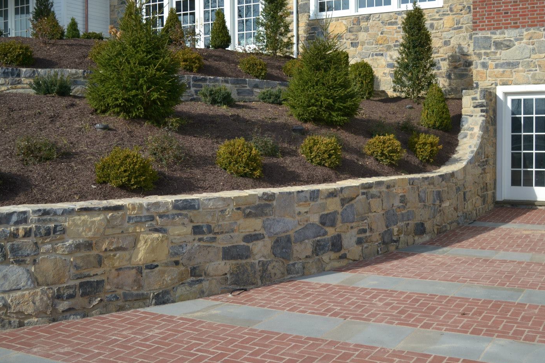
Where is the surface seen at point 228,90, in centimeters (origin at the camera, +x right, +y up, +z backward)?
(-88, 184, -1183)

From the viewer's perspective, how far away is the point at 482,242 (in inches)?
385

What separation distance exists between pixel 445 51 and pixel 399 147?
638 centimetres

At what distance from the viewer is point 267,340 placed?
5.43 m

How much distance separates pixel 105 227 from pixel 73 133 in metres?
3.02

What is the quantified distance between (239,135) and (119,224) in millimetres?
3933

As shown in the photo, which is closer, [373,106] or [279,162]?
[279,162]

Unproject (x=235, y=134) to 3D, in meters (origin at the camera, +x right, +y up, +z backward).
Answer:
(-0.63, 0.80, -9.82)

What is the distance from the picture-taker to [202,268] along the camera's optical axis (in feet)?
22.4

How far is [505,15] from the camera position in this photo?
12.9 metres

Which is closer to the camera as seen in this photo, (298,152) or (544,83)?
(298,152)

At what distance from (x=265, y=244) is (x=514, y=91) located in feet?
27.6

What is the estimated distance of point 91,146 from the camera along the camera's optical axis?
832 centimetres

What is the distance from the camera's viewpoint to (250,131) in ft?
33.2

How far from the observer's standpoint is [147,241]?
21.0ft

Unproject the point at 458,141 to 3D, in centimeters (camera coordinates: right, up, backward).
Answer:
(405, 88, -1281)

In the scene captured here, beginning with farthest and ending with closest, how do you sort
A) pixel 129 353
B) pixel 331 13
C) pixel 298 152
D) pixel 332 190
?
1. pixel 331 13
2. pixel 298 152
3. pixel 332 190
4. pixel 129 353

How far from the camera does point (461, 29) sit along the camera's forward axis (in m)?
15.5

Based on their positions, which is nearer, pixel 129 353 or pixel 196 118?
pixel 129 353

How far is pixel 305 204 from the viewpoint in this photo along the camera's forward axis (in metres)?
7.72

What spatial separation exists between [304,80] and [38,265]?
6.69m

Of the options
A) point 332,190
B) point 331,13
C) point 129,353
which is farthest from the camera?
point 331,13

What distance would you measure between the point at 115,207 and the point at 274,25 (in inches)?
466
